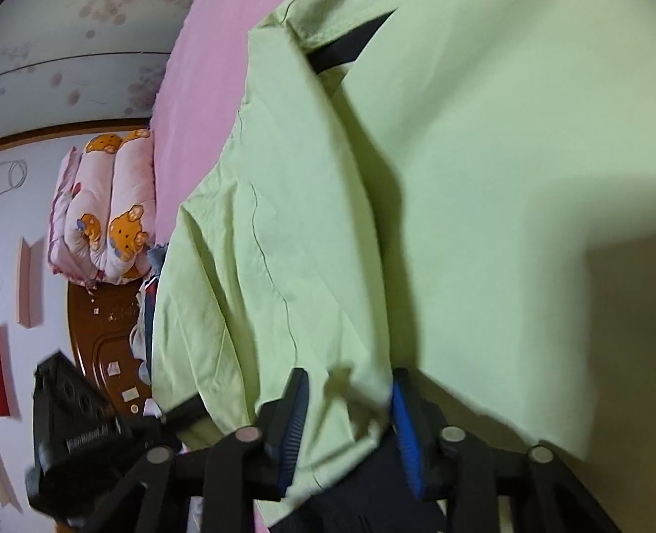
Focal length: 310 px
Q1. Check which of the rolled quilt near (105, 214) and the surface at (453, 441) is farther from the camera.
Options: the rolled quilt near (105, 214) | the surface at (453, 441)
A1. the rolled quilt near (105, 214)

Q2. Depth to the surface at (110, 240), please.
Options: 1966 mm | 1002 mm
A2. 1002 mm

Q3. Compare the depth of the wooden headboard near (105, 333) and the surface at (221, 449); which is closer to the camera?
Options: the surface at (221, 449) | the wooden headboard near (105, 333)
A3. the surface at (221, 449)

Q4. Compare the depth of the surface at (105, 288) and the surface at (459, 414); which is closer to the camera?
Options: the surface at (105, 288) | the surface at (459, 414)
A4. the surface at (459, 414)

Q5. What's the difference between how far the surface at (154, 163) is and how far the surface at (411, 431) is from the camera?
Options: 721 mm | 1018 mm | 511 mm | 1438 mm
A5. 1018 mm

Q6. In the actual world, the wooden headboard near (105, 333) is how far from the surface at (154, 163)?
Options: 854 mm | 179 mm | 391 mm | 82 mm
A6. 854 mm

